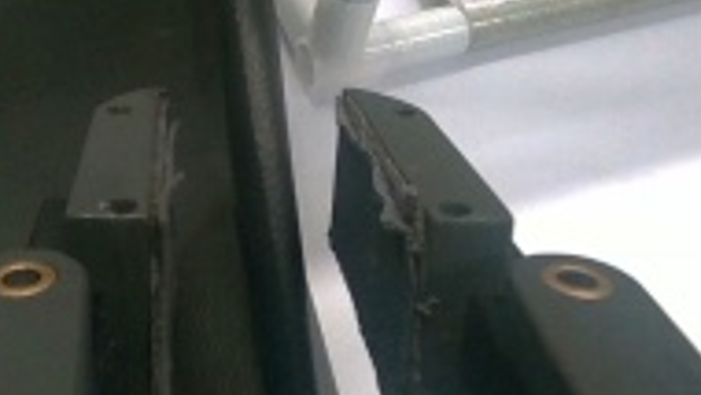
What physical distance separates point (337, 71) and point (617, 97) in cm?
6.2

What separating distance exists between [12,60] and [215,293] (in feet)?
0.25

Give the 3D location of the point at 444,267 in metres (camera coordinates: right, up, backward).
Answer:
(0.009, -0.007, -0.082)

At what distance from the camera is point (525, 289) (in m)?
0.08

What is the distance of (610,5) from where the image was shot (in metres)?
0.19

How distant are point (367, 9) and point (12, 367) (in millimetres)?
108

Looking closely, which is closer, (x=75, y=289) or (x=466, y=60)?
(x=75, y=289)

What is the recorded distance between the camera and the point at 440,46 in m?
0.18

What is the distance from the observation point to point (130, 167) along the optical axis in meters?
0.09

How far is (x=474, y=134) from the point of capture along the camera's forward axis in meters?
0.17

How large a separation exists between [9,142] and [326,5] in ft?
0.23

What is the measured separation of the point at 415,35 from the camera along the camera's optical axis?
0.570ft

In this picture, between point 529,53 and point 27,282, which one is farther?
point 529,53

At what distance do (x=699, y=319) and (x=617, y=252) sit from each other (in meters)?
0.02

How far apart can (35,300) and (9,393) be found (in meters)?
0.01

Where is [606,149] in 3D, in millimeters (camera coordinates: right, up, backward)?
(51, 10, -175)

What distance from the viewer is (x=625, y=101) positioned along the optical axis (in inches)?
7.20

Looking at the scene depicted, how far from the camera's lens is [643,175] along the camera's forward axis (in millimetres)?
174

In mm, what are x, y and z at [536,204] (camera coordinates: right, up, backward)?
(35, -1, -165)

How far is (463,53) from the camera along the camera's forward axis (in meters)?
0.18
